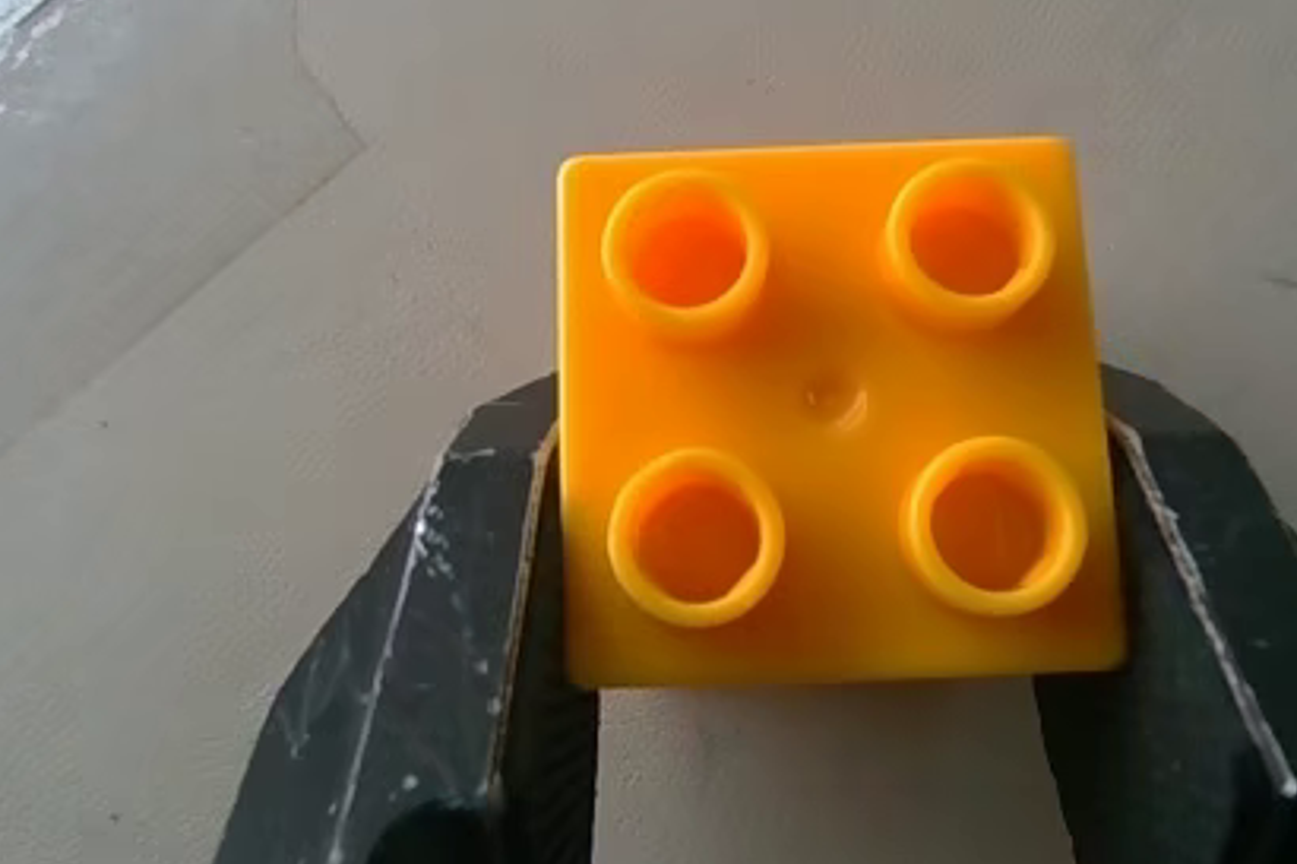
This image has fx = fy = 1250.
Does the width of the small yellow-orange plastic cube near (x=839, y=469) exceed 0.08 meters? no
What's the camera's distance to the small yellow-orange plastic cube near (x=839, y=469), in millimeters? about 76 millimeters
